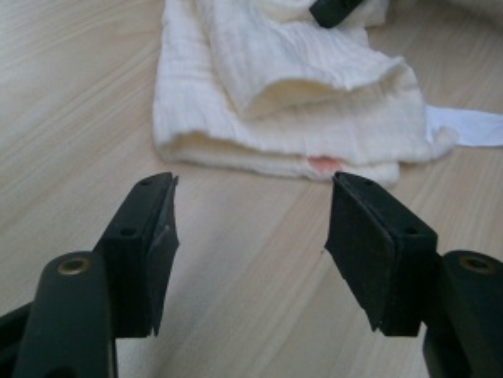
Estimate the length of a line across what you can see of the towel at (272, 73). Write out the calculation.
True span ~ 15.3 cm
Endpoints: (160, 63), (418, 87)
Apparent span = sqrt((418 - 160)**2 + (87 - 63)**2) = 259 px
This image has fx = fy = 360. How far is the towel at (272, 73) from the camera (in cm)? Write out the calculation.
Distance = focal length * true span / apparent span = 360 * 15.3 / 259 = 21.3 cm
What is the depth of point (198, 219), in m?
0.159
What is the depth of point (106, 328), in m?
0.053
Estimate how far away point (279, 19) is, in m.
0.246
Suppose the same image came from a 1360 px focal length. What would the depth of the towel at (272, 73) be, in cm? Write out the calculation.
Distance = focal length * true span / apparent span = 1360 * 15.3 / 259 = 80.3 cm
